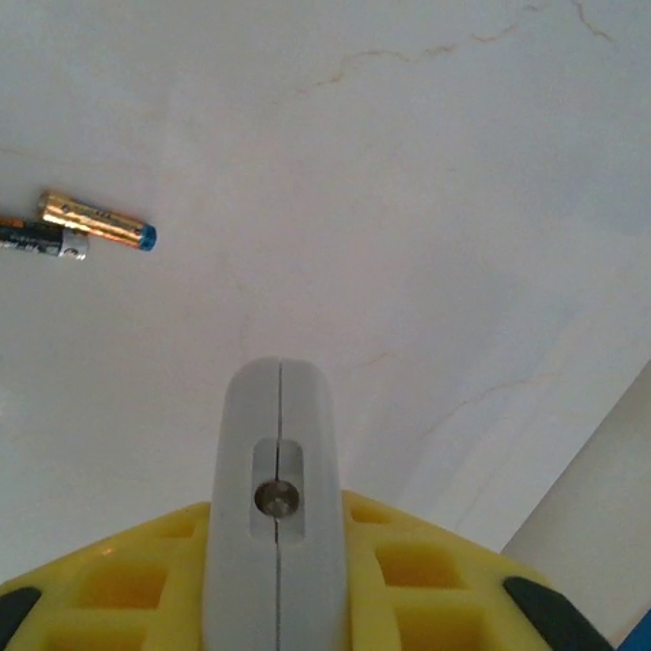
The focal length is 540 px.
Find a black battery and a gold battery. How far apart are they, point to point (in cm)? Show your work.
Black battery: at (8, 228), depth ≈ 17.2 cm
Gold battery: at (96, 221), depth ≈ 18.7 cm
Gap across the image ≈ 2.5 cm
Depth gap = 18.7 − 17.2 = 1.5 cm
Total distance = √(gap across the image² + depth gap²) = √(2.5² + 1.5²) = 2.9 cm
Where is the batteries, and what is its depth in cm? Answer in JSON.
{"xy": [56, 238], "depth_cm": 18.1}
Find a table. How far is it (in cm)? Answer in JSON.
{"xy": [476, 204], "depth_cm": 30.5}
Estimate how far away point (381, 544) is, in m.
0.071
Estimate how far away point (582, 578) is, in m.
0.598
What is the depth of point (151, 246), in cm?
20.1
